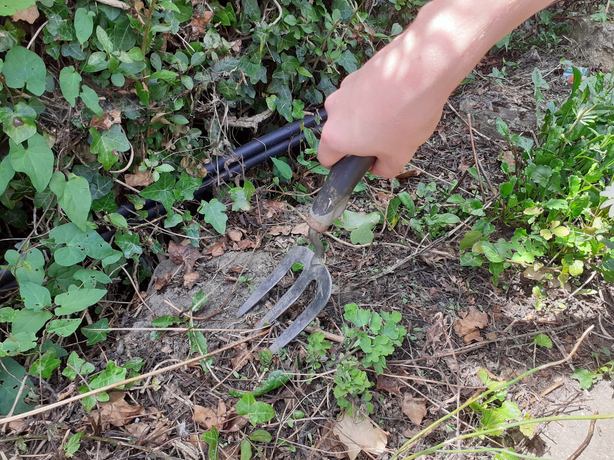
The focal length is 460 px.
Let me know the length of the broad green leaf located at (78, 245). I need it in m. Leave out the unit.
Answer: 0.073
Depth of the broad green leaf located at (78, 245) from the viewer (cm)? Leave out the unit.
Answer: 42.9
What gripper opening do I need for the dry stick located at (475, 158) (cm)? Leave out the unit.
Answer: 0.4
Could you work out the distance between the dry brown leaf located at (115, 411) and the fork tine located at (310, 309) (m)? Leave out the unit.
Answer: 0.188
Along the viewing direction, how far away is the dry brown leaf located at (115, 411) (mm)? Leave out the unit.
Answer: 388
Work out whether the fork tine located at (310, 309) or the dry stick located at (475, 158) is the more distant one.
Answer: dry stick
